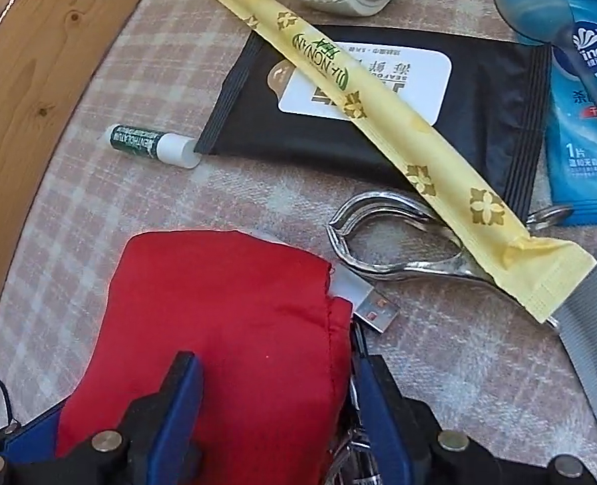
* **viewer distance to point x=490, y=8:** 15 cm.
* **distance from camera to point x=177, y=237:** 15 cm.
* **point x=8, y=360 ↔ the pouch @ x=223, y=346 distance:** 22 cm.
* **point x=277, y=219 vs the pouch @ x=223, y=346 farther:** Point x=277, y=219.
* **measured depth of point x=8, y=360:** 23 cm.
